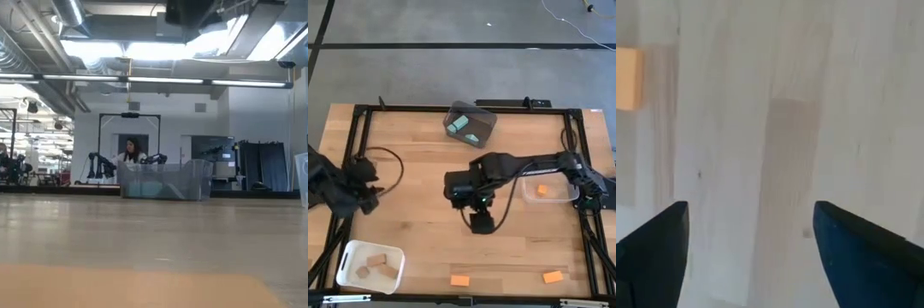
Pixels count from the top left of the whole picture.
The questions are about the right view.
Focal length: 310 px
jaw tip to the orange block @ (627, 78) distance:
26.8 centimetres.
